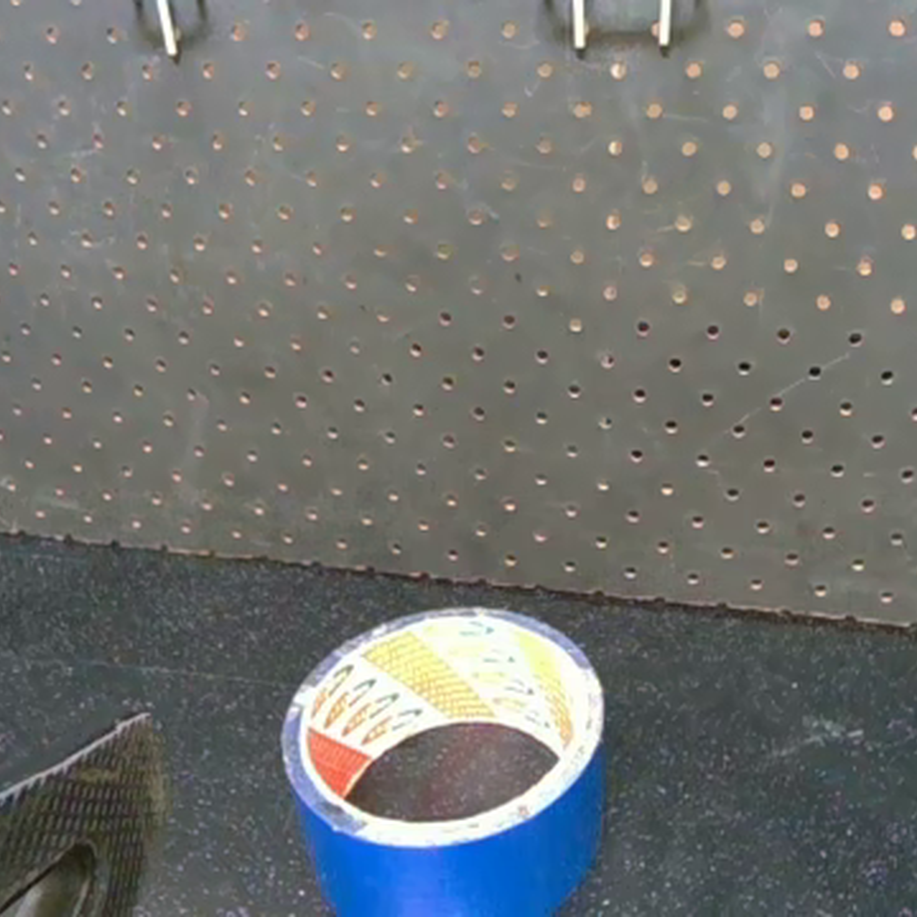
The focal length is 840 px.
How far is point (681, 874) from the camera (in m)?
0.248
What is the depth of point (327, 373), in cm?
34.4
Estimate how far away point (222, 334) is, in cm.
34.7
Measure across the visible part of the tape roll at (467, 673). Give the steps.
Physical span ~ 8.6 cm
Edge pixels: (286, 762), (602, 762)
Span in the image = 602 - 286 = 316 px
